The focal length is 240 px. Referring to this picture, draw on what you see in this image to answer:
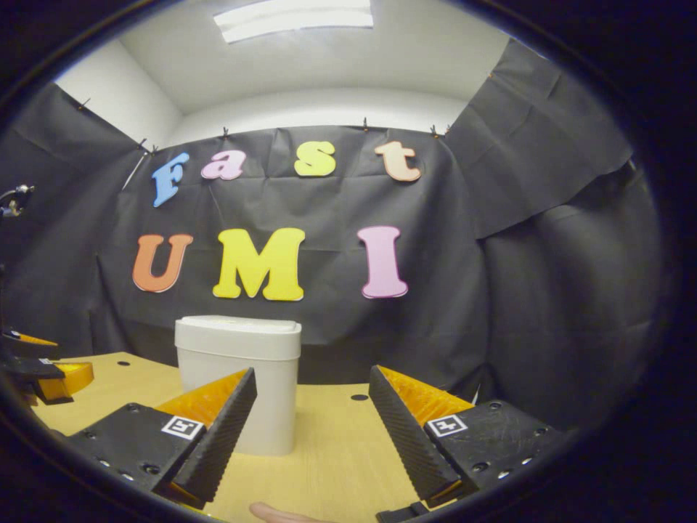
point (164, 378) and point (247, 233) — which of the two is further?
point (247, 233)

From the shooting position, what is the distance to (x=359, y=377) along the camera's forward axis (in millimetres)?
756

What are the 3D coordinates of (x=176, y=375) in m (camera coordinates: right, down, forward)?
(-0.600, 0.470, 0.562)

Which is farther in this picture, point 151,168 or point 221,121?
point 221,121

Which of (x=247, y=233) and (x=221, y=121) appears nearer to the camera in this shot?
(x=247, y=233)

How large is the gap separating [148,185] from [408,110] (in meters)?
2.109

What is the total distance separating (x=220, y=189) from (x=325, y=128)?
67.0 centimetres

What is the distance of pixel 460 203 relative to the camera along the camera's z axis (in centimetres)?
90.0

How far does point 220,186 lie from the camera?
0.908 metres

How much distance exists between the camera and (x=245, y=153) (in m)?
0.986

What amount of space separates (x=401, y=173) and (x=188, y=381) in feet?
3.517

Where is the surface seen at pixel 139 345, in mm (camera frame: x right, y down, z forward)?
(-904, 422, 641)

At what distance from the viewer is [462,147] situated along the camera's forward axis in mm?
905

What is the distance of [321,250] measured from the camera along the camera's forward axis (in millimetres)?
867

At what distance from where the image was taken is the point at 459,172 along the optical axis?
942mm

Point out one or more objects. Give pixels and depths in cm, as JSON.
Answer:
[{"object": "bin", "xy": [269, 388], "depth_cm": 26.3}]

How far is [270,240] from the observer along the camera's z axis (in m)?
0.862

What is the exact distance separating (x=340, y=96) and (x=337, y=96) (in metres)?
0.033
